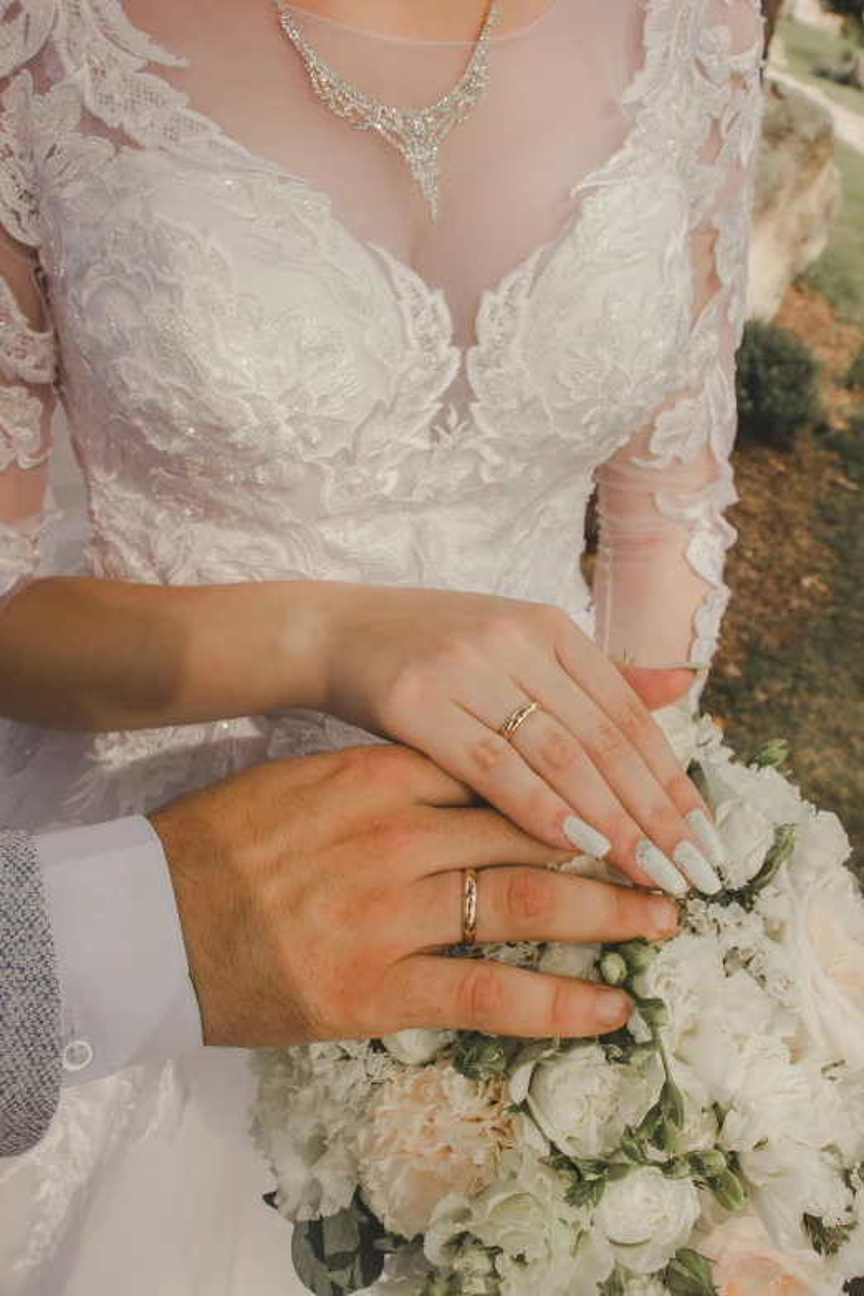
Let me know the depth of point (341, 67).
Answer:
approximately 0.572 meters
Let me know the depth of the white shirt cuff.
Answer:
approximately 0.456 meters
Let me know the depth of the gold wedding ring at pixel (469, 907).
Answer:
approximately 0.448 meters
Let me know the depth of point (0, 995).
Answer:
approximately 0.433 meters
